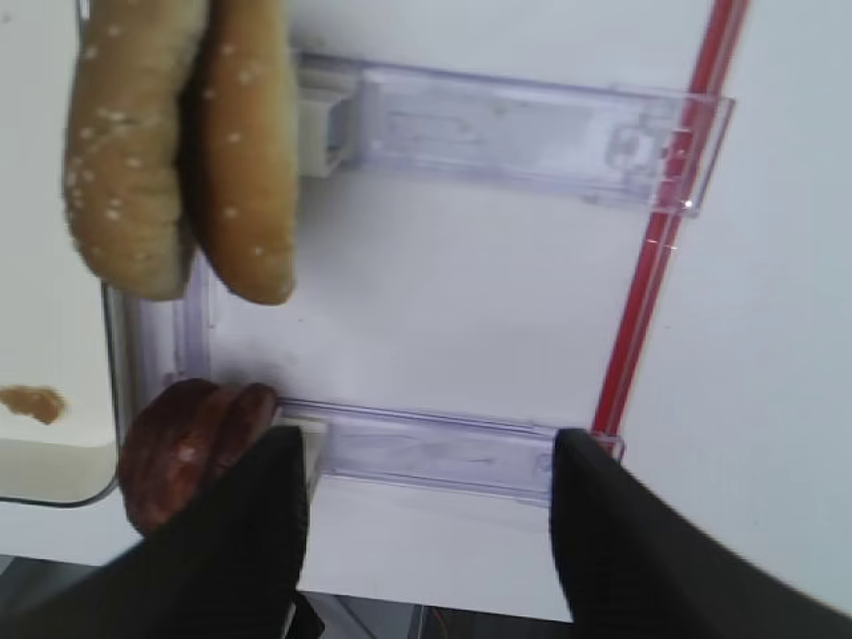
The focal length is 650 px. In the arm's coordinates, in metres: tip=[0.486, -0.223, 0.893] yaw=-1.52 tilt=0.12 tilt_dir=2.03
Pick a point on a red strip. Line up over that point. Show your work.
Red strip: pixel (617, 386)
Spot straight below the gripper: (466, 249)
Error right in the picture ~ 0.060 m
Error up in the picture ~ -0.054 m
Picture right, in the arm's axes = (cos(yaw), sin(yaw)) = (cos(-1.52), sin(-1.52)) = (0.051, -0.999)
Picture up, in the arm's axes = (-sin(yaw), cos(yaw)) = (0.999, 0.051)
Move = error right * picture right + error up * picture up = 0.060 * (0.051, -0.999) + (-0.054) * (0.999, 0.051) = (-0.051, -0.063) m
Goal = tip + move = (0.486, -0.223) + (-0.051, -0.063) = (0.435, -0.286) m
Length of the move = sqrt((-0.051)**2 + (-0.063)**2) = 0.081 m
Lined up to begin with (within 0.02 m)? 0.081 >= 0.02, so no
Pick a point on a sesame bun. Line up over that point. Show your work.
Sesame bun: pixel (140, 43)
Spot straight below the gripper: (466, 249)
Error right in the picture ~ -0.061 m
Error up in the picture ~ 0.071 m
Picture right, in the arm's axes = (cos(yaw), sin(yaw)) = (cos(-1.52), sin(-1.52)) = (0.051, -0.999)
Picture up, in the arm's axes = (-sin(yaw), cos(yaw)) = (0.999, 0.051)
Move = error right * picture right + error up * picture up = -0.061 * (0.051, -0.999) + 0.071 * (0.999, 0.051) = (0.068, 0.065) m
Goal = tip + move = (0.486, -0.223) + (0.068, 0.065) = (0.554, -0.158) m
Length of the move = sqrt(0.068**2 + 0.065**2) = 0.094 m
Lined up to begin with (within 0.02 m)? 0.094 >= 0.02, so no
